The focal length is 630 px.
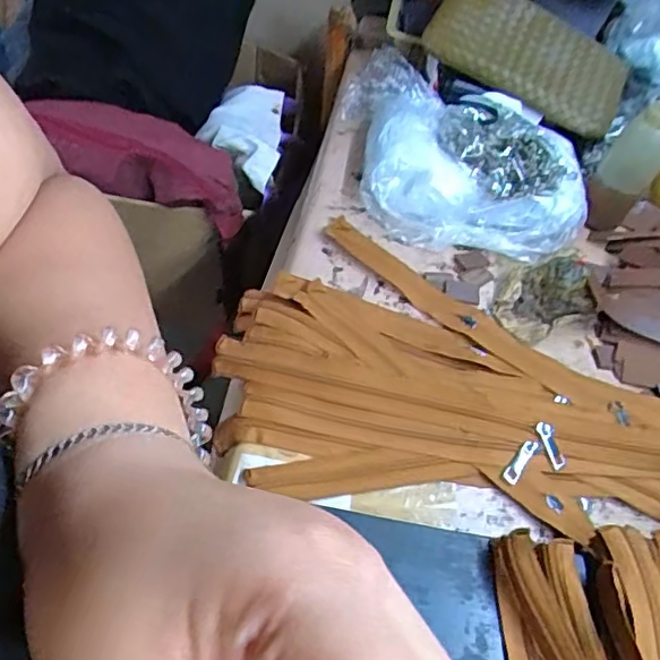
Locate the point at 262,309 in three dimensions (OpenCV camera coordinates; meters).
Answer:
(-0.052, -0.016, 0.485)

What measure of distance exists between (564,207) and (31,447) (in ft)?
1.702

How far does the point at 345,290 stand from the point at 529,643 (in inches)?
11.42

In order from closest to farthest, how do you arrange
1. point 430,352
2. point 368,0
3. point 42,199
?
point 42,199 → point 430,352 → point 368,0

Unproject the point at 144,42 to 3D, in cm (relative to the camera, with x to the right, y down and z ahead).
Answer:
(-23.2, -35.9, 79.0)

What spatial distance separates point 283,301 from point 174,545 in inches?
14.52

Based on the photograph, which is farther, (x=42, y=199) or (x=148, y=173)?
(x=148, y=173)

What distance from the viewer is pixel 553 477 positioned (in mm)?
445

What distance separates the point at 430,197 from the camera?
0.554 m

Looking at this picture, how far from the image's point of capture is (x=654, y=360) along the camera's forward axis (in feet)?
1.716

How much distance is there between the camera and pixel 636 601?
0.358 metres

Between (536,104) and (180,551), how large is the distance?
62.2cm

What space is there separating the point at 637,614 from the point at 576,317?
25.2 centimetres

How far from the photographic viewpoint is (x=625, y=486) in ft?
1.475

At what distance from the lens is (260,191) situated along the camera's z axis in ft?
2.289

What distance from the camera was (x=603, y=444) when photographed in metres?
0.461

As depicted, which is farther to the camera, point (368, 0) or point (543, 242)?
point (368, 0)

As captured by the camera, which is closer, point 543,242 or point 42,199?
point 42,199

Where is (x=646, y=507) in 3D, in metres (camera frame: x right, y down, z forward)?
(0.224, 0.126, 0.446)

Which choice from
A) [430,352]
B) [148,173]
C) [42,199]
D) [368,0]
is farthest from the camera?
[368,0]

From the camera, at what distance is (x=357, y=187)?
23.64 inches

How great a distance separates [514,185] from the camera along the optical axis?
0.571 m

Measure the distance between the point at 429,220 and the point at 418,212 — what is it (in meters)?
0.013
